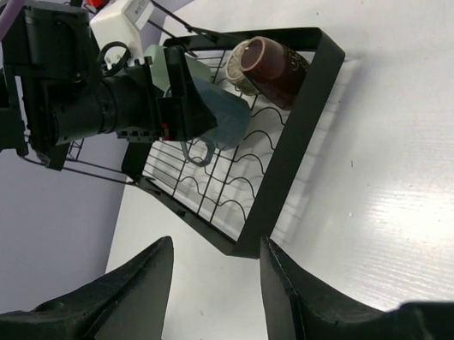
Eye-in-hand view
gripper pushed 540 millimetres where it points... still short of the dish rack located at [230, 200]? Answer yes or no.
no
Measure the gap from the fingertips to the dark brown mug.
around 286 millimetres
